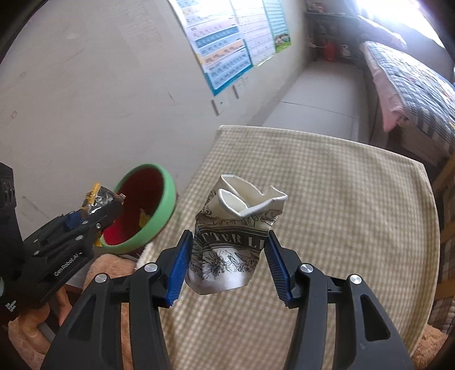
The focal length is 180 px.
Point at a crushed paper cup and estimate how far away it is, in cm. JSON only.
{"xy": [236, 236], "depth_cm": 10.8}
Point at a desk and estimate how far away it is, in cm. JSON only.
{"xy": [341, 199], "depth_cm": 25.4}
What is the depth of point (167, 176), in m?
0.376
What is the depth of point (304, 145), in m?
0.338
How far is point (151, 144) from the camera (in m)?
0.572
